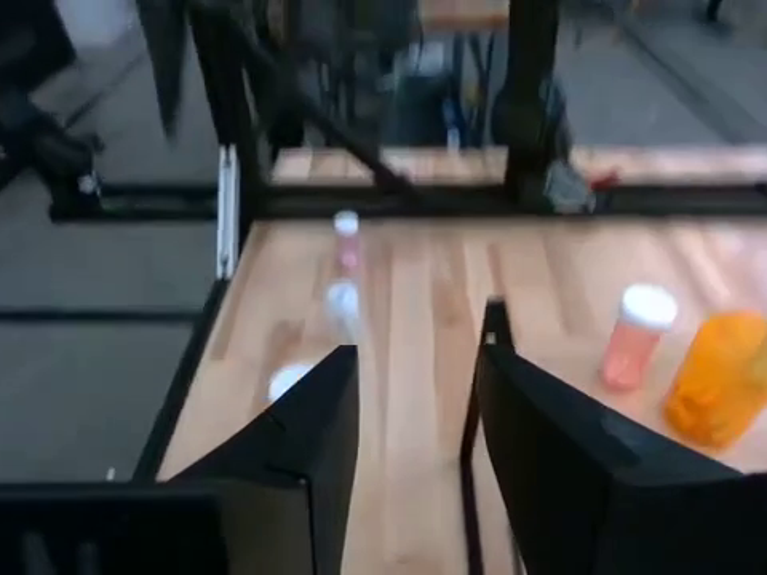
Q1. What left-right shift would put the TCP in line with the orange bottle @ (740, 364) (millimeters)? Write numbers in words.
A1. Right: one hundred fifty-five millimetres.

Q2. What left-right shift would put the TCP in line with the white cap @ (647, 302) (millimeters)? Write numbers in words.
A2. Right: one hundred twenty-seven millimetres.

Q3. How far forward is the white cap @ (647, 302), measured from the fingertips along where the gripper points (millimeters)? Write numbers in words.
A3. One hundred fifty-one millimetres.

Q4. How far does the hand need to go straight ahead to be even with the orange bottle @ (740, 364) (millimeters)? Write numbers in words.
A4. One hundred thirteen millimetres.

